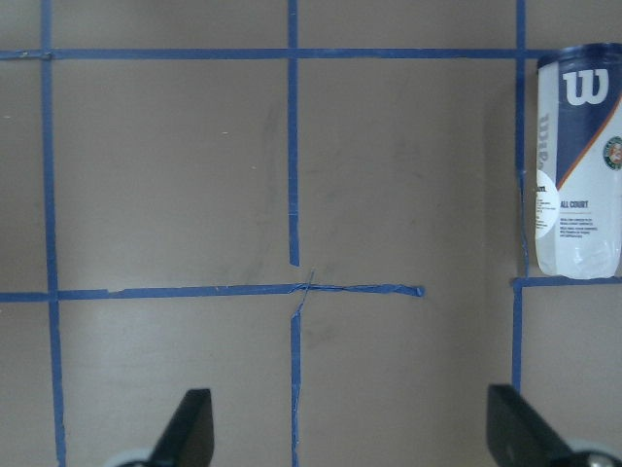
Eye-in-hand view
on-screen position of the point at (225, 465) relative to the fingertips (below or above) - below
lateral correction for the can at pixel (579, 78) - right
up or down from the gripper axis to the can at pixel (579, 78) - up
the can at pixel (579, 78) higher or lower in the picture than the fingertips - higher
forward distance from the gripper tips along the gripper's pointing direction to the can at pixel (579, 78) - 26.5 cm
